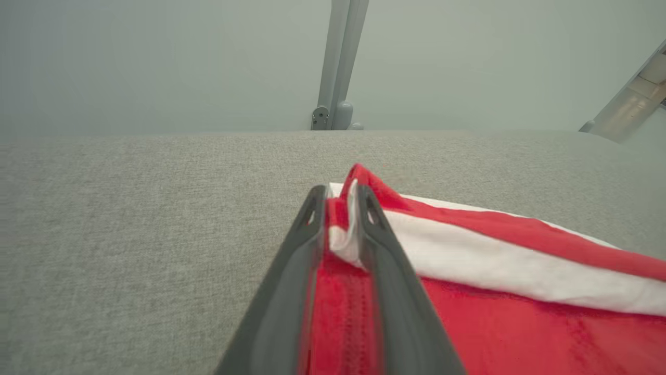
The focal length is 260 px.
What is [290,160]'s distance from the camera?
0.679 ft

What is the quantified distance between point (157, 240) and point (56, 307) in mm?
46

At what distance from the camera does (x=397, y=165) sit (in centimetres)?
22.8

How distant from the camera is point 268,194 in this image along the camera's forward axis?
17.2 cm

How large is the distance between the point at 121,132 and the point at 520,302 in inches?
23.87

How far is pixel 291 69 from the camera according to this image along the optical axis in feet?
1.543

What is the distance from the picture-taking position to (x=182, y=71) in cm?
42.0

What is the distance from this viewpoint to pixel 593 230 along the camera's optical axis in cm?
20.6

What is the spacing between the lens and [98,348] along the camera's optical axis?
95mm

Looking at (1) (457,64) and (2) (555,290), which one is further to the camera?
(1) (457,64)

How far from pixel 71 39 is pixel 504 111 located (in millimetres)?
945

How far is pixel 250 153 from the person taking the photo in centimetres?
20.6

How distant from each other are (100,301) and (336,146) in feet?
0.614

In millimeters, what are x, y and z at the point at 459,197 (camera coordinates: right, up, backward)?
(102, -15, -206)

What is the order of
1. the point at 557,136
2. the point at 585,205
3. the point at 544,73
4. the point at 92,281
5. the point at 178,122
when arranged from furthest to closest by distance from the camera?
the point at 544,73, the point at 178,122, the point at 557,136, the point at 585,205, the point at 92,281

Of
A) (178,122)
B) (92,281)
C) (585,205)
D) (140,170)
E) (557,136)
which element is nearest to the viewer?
(92,281)

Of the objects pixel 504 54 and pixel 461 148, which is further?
pixel 504 54

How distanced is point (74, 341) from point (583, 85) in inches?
43.91

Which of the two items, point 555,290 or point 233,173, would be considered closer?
point 555,290

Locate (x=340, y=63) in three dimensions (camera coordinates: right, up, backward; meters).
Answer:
(0.013, 0.225, -0.498)

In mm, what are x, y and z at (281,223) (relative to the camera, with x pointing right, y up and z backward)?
(-32, -28, -156)

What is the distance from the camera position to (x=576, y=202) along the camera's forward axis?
233 millimetres

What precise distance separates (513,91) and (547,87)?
120 millimetres
